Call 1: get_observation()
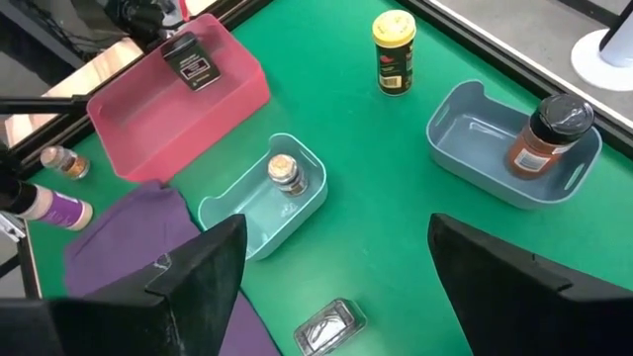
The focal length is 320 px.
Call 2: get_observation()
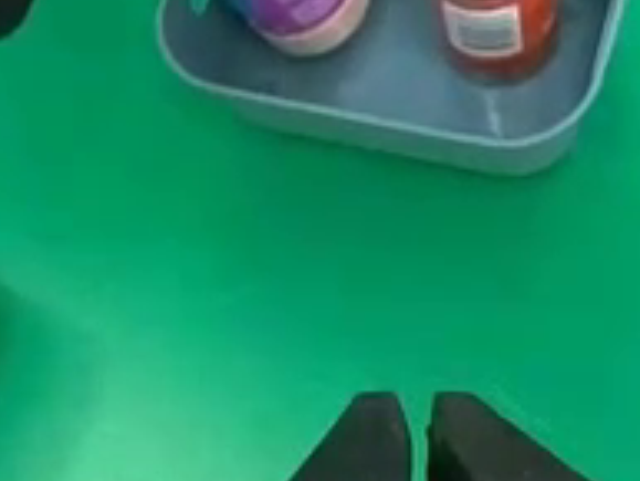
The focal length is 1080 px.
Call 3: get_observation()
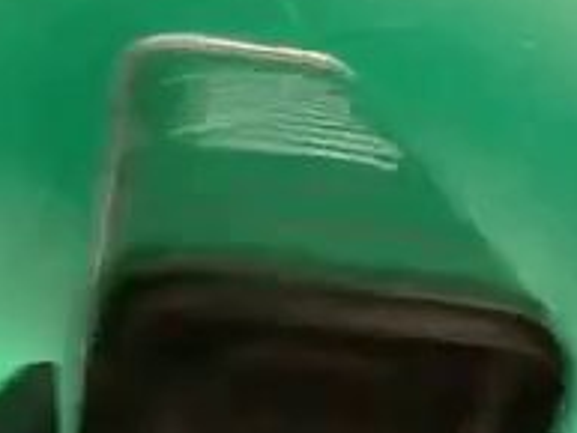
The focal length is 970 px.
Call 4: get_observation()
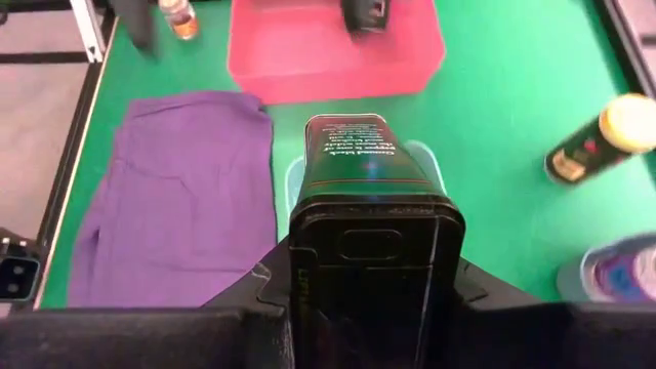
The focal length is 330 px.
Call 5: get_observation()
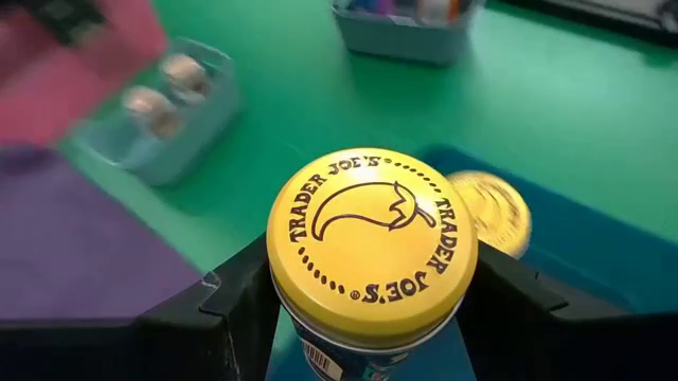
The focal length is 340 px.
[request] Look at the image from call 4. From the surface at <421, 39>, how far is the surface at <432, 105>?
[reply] 8.7 centimetres
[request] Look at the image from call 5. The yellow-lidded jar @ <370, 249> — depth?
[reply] 7.5 centimetres
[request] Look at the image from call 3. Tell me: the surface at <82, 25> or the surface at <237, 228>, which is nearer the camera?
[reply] The surface at <237, 228>
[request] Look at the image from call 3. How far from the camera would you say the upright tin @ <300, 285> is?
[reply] 6.4 centimetres
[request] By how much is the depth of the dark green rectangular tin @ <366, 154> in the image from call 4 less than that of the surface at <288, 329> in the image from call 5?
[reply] 19.0 centimetres
